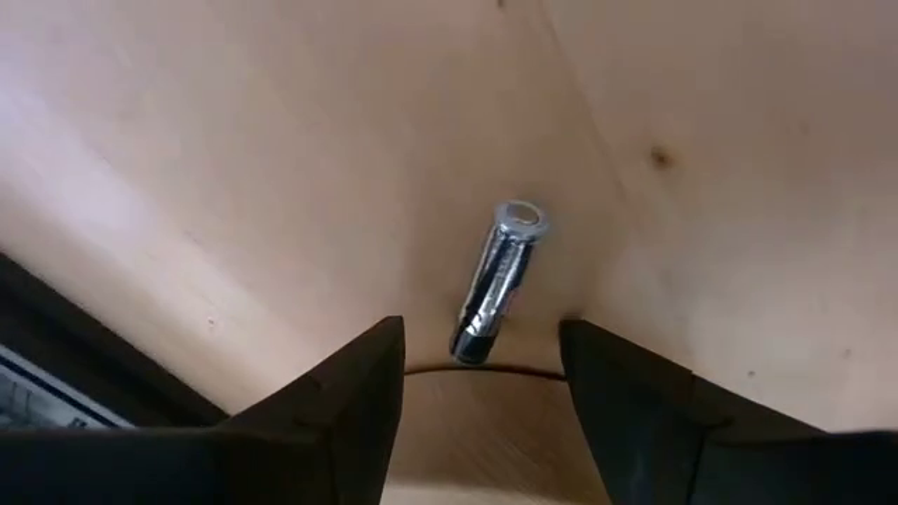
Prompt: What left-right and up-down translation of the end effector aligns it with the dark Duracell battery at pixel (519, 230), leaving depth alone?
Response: 0.1 inches right; 1.2 inches up

